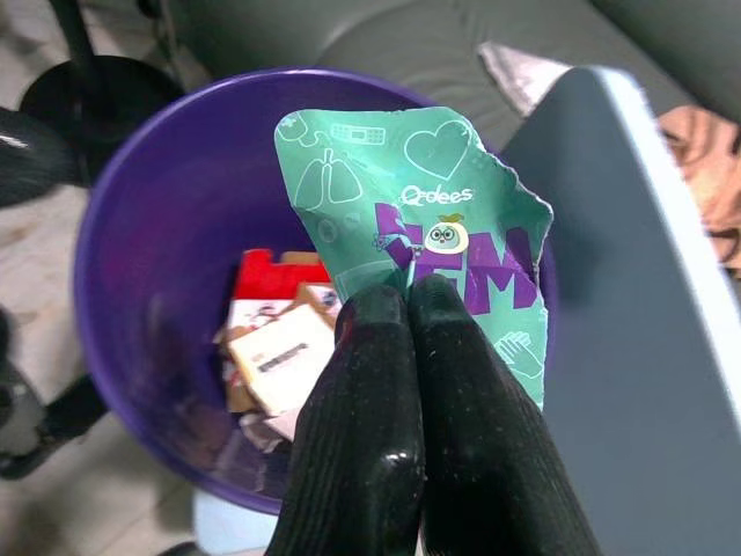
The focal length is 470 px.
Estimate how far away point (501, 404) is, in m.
0.061
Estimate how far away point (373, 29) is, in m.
0.561
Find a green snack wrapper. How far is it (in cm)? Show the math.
Position in the image: (400, 197)
Opposite edges: (274, 138), (537, 281)
Apparent size = √((537 − 274)² + (281 − 138)²) = 299 px
Real size ≈ 8.0 cm
Depth = focal length × real size ÷ apparent size = 470 × 8.0 ÷ 299 = 12.6 cm
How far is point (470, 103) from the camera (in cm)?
54.6
